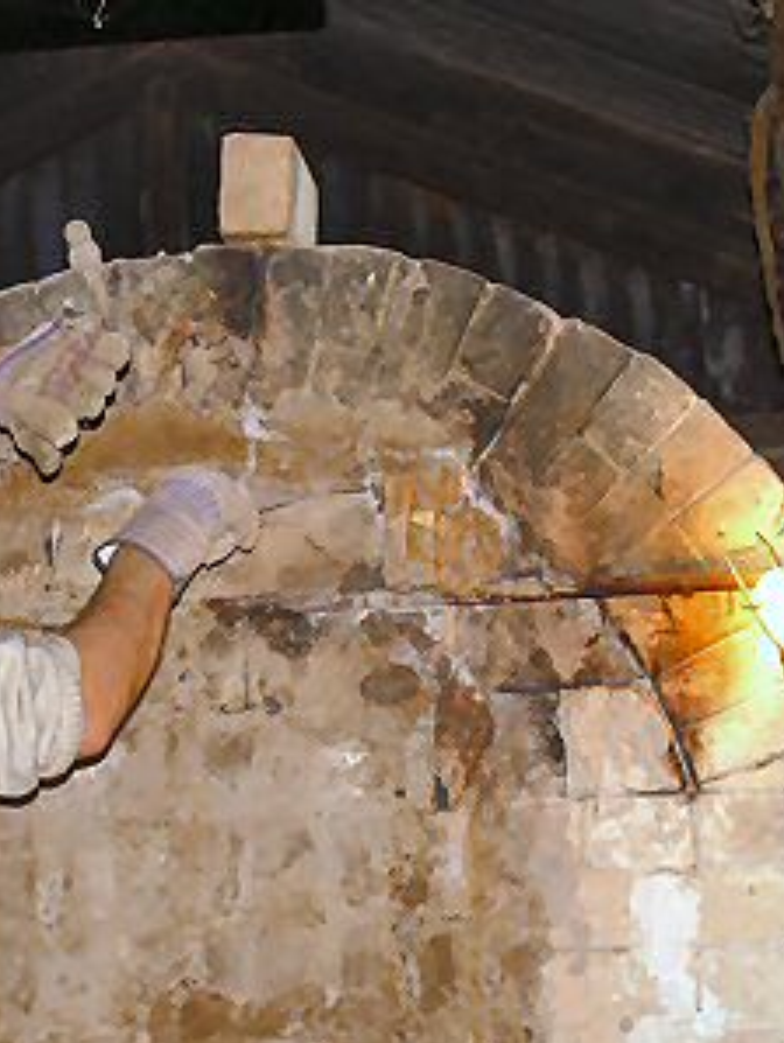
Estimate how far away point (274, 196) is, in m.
5.371
